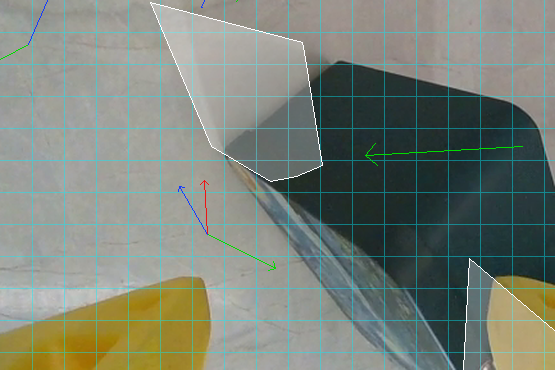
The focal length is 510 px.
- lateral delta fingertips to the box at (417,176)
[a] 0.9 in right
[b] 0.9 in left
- a
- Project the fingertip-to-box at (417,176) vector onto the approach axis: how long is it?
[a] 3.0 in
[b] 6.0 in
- a
